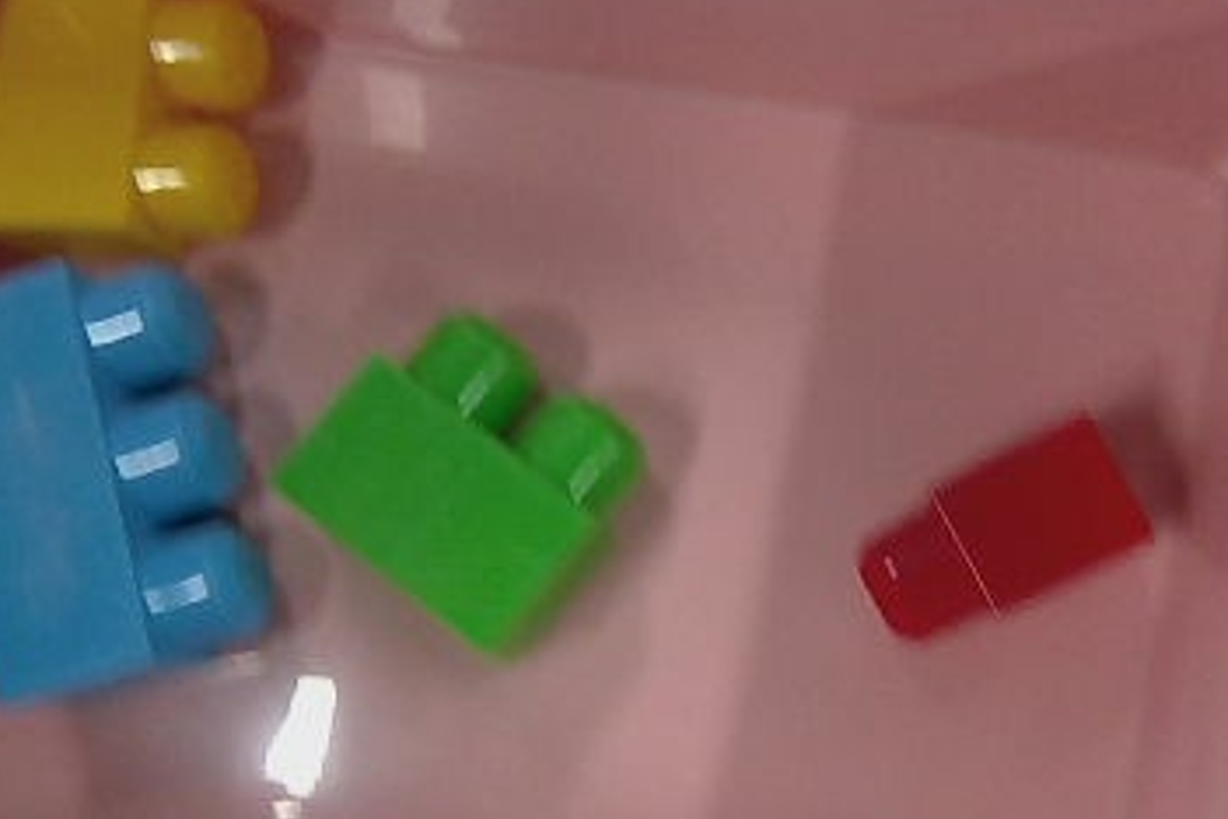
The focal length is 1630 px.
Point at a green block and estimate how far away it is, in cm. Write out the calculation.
Position in the image: (477, 502)
Edge pixels: (350, 381), (585, 562)
Apparent size = √((585 − 350)² + (562 − 381)²) = 297 px
Actual size ≈ 6.8 cm
Distance = focal length × actual size / apparent size = 1630 × 6.8 / 297 = 37.3 cm
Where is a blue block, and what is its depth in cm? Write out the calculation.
Position in the image: (89, 463)
Edge pixels: (49, 265), (138, 675)
Apparent size = √((138 − 49)² + (675 − 265)²) = 420 px
Actual size ≈ 9.6 cm
Distance = focal length × actual size / apparent size = 1630 × 9.6 / 420 = 37.3 cm
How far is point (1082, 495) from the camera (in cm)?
35.5
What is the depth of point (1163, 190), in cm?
38.5
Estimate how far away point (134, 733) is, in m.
0.401
